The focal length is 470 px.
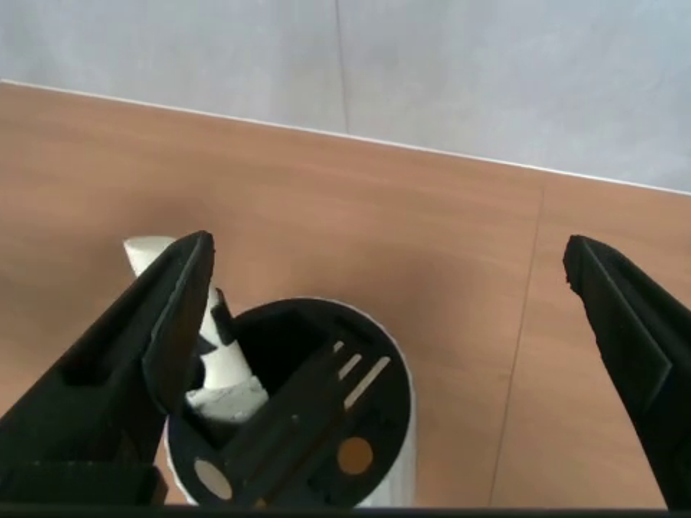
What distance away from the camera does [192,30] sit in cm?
74.7

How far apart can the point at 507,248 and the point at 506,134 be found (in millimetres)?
175

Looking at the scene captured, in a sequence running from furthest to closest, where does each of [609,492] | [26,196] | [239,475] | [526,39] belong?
[26,196] > [526,39] > [609,492] > [239,475]

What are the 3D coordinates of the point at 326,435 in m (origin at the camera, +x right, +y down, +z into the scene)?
(-0.011, 0.103, 0.273)

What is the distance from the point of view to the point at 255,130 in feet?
2.851

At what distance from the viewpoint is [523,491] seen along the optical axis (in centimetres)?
42.3

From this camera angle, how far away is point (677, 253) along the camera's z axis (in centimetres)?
59.9

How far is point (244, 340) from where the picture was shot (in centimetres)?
33.2

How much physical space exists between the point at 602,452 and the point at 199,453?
379mm

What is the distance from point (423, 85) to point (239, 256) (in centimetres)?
35.9

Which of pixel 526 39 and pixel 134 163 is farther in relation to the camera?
pixel 134 163

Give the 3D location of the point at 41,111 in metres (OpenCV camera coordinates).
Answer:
(-0.639, -0.310, 0.996)

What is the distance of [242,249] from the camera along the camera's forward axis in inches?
26.59

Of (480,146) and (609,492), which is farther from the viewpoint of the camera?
(480,146)

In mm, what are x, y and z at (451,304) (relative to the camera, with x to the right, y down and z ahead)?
(130, 56, 571)

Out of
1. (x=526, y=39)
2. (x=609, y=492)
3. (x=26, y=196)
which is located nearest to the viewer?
(x=609, y=492)

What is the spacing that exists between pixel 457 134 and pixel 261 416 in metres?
0.556

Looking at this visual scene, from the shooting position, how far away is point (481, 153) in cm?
71.2

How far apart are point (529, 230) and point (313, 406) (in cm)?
46.8

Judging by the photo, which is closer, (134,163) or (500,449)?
(500,449)

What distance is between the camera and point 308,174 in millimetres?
781

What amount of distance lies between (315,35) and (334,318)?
1.656 ft

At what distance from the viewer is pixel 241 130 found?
2.878ft
